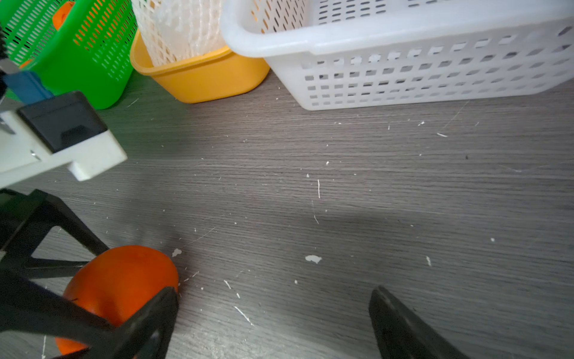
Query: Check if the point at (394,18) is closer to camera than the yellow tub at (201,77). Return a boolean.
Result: True
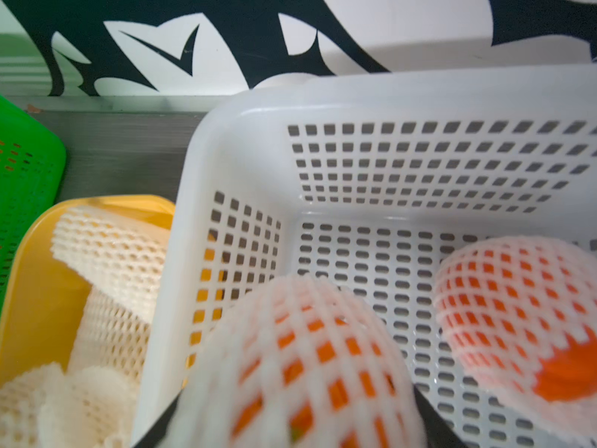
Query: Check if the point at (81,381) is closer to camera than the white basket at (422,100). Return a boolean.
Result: False
